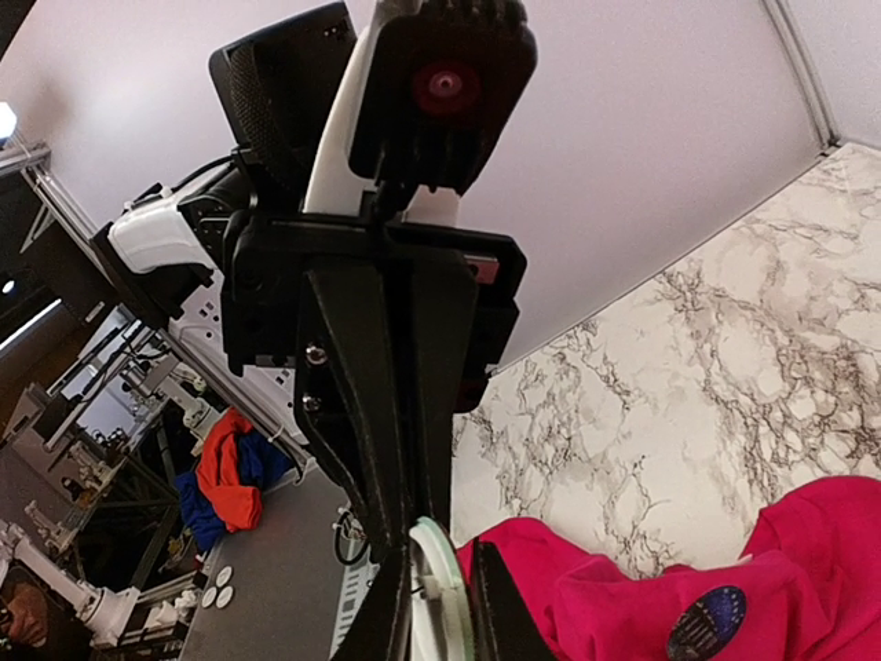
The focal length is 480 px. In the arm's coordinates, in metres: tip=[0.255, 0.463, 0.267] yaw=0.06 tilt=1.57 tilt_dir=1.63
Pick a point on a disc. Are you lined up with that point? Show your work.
Disc: pixel (445, 592)
Spot straight below the gripper: (434, 567)
Error right in the image ≈ 0.006 m
Error up in the image ≈ -0.011 m
Image right, in the arm's axes = (cos(yaw), sin(yaw)) = (cos(0.06), sin(0.06)) = (0.998, 0.060)
Image up, in the arm's axes = (-sin(yaw), cos(yaw)) = (-0.060, 0.998)
Move = error right × image right + error up × image up = 0.006 × (0.998, 0.060) + (-0.011) × (-0.060, 0.998) = (0.007, -0.011) m
Target = tip + move = (0.255, 0.463) + (0.007, -0.011) = (0.262, 0.452) m
Distance to move = √(0.007² + (-0.011)²) = 0.013 m
Lined up (within 0.02 m)? 0.013 < 0.02, so yes
